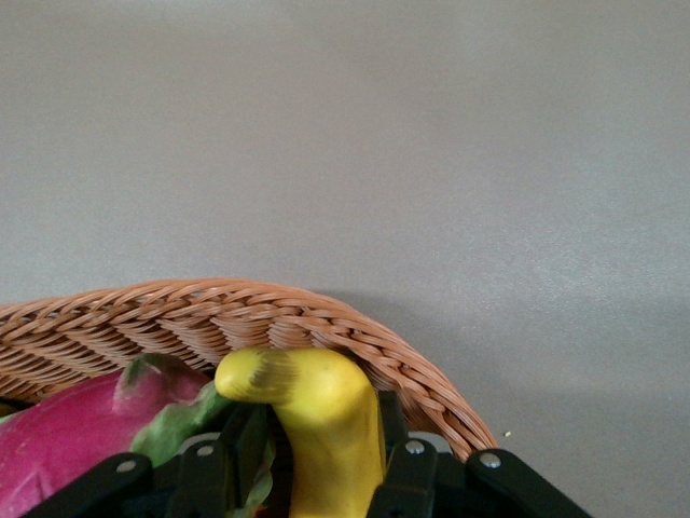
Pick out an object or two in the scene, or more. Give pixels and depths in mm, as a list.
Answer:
- magenta dragon fruit [65, 433]: 140 mm
- bare brown bench [432, 162]: 241 mm
- wicker basket [216, 313]: 169 mm
- banana [323, 414]: 143 mm

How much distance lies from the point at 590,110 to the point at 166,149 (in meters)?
0.251

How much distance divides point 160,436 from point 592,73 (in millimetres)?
282

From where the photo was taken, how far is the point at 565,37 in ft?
0.800

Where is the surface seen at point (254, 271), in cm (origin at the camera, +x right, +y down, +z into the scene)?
(-5.3, 0.6, 24.1)

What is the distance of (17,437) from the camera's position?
0.145 m

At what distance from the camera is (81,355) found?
0.626ft

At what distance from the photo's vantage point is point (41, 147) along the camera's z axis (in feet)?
0.852

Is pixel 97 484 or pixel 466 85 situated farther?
pixel 466 85

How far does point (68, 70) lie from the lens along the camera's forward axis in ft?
0.866

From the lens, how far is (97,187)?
25.4 cm

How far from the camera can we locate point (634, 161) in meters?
0.233

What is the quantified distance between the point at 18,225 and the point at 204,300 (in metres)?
0.173

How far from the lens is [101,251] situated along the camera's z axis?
0.818 feet

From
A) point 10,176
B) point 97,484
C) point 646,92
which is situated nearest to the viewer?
point 97,484

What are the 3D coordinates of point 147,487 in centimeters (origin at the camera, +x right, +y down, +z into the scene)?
(-5.2, 5.8, 10.6)

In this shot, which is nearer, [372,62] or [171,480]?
[171,480]

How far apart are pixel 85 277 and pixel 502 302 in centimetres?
24.4
